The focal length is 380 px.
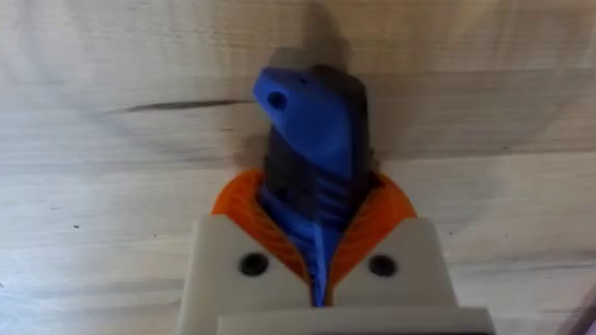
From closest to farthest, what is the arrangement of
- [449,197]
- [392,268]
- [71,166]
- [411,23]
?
[392,268] → [411,23] → [71,166] → [449,197]

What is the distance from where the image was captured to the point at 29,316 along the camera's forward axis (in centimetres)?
23.2

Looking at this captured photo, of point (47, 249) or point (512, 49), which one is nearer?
point (512, 49)

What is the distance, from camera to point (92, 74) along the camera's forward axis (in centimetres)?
15.0

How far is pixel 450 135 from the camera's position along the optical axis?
0.578ft

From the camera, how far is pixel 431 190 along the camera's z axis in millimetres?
194

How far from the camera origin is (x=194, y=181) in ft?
0.60

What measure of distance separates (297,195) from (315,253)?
0.02 m

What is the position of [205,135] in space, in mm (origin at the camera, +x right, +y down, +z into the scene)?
(-40, -14, 169)

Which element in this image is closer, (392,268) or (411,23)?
(392,268)

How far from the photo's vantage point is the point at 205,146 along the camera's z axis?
0.565 feet

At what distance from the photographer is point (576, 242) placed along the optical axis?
0.736 ft

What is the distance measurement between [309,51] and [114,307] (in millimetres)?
191

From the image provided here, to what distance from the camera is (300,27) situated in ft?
0.46

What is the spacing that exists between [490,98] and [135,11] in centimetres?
14.6

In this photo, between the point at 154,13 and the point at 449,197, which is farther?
the point at 449,197

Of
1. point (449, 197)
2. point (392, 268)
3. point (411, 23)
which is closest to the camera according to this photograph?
point (392, 268)

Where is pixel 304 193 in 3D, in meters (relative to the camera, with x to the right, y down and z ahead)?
(0.003, 0.010, 0.145)

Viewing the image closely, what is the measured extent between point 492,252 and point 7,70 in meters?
0.25

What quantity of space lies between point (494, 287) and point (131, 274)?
0.22 m

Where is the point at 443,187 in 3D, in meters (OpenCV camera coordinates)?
(0.074, 0.010, 0.193)

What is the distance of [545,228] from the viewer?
216mm

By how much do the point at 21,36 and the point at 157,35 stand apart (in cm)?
4.7
